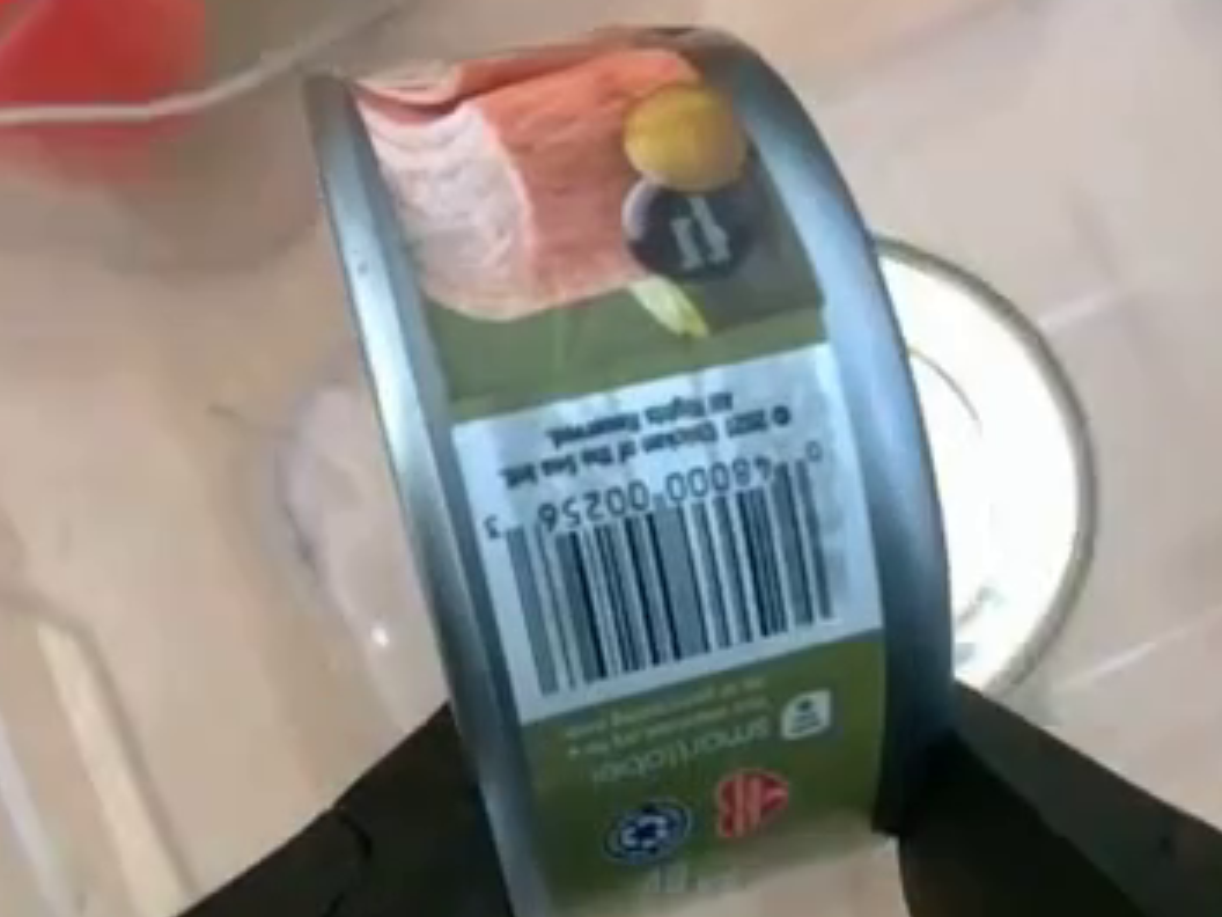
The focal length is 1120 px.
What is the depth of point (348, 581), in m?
0.236
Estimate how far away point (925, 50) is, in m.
0.227
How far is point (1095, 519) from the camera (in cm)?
21.4
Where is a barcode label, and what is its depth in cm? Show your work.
Pixel: (682, 547)
Edge pixels: (488, 575), (860, 490)
Apparent size = sqrt((860 - 488)^2 + (575 - 490)^2) = 382 px
Actual size: about 2.5 cm
Distance = focal length * actual size / apparent size = 1120 * 2.5 / 382 = 7.3 cm
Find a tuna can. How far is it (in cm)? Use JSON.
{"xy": [637, 356], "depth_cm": 7.2}
